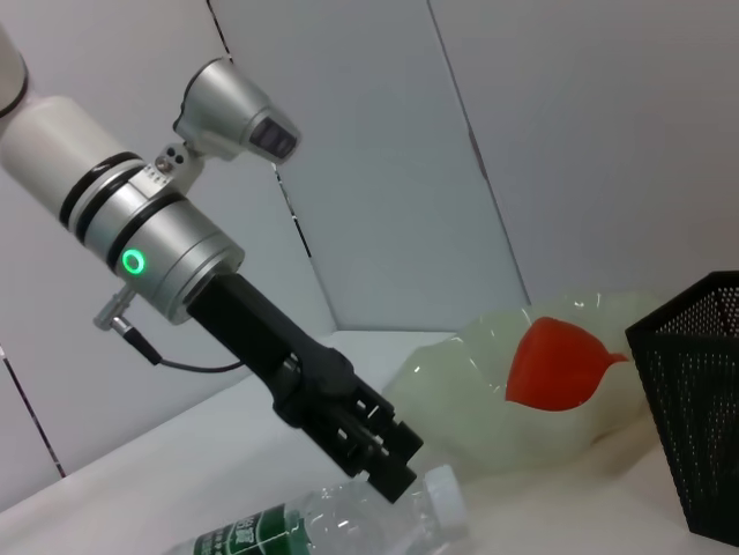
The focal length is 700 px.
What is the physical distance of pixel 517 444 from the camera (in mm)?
435

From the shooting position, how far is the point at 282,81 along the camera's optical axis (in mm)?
852

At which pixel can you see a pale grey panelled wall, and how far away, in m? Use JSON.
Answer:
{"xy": [554, 152], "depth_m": 0.580}

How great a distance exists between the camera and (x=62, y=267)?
0.83 metres

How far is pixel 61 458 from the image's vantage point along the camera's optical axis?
0.83 meters

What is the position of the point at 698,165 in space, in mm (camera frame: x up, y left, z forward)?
(79, -222, 490)

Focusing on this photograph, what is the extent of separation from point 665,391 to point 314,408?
0.564ft

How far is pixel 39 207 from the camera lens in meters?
0.81

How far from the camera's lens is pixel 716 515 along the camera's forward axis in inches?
12.77

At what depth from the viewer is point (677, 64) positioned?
472 mm

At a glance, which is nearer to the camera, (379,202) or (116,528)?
(116,528)

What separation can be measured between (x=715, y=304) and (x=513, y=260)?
330 millimetres

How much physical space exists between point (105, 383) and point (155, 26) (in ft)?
1.45

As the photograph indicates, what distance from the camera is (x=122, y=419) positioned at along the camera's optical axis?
0.87 m

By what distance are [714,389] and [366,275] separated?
616mm

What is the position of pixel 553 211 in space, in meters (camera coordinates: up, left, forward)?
(0.059, -0.153, 0.608)

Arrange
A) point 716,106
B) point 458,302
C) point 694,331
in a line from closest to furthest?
point 694,331 → point 716,106 → point 458,302

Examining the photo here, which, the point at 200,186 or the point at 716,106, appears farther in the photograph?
the point at 200,186
